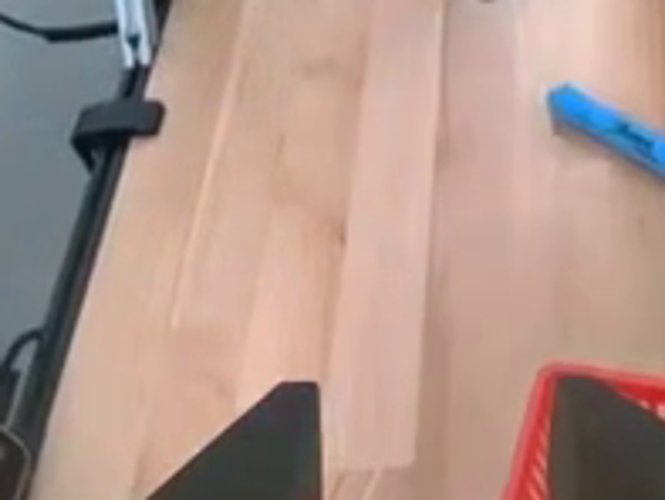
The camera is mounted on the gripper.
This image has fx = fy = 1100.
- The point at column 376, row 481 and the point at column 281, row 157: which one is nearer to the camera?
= point at column 376, row 481
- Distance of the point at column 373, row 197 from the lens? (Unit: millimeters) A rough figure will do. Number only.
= 598
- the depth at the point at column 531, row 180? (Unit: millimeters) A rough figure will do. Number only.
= 576
